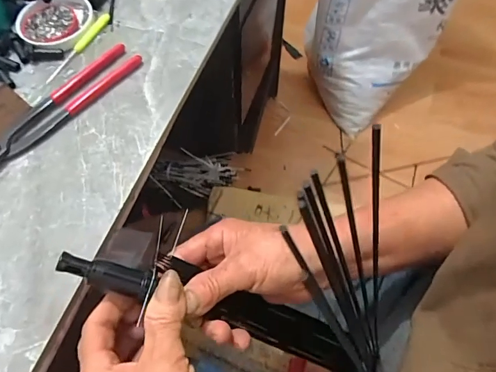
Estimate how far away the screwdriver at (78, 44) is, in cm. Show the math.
Edge pixels: (109, 13), (45, 84)
True size across the view ≈ 11.1 cm
Apparent size = sqrt((109 - 45)^2 + (84 - 13)^2) = 96 px
Focal length ≈ 390 px
Distance from the camera = focal length * true size / apparent size = 390 * 11.1 / 96 = 45.1 cm
